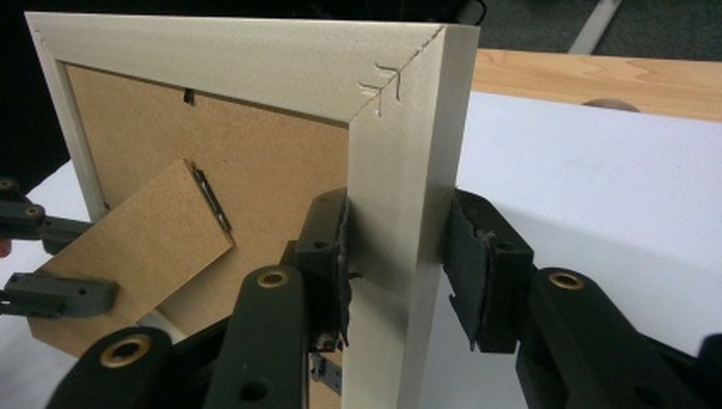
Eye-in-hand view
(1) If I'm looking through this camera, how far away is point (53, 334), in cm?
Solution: 21 centimeters.
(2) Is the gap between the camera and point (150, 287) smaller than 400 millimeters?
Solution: Yep.
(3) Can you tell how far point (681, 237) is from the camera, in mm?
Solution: 208 millimeters.
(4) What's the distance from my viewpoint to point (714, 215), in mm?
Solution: 211 millimeters.
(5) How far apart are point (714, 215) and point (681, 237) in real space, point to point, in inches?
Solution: 1 inch.
